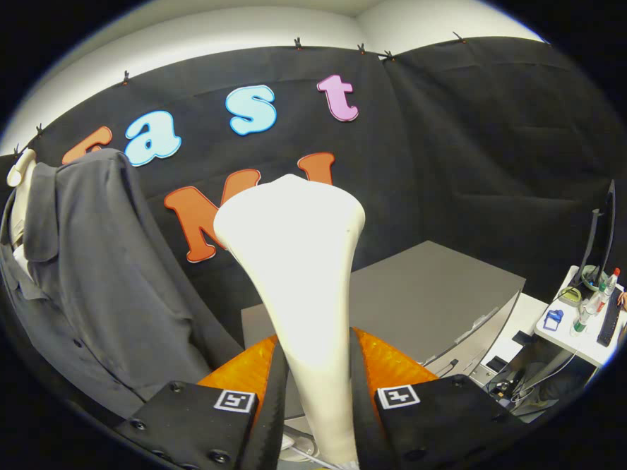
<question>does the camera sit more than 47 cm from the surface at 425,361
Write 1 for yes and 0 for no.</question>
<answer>0</answer>
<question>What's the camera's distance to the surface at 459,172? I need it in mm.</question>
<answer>977 mm</answer>
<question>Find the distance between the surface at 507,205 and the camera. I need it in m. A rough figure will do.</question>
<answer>0.80 m</answer>
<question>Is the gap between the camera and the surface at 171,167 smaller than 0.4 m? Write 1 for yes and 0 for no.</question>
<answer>0</answer>
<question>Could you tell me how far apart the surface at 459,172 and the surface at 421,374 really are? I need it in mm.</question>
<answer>1220 mm</answer>
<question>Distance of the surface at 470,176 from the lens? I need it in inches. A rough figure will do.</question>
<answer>37 in</answer>
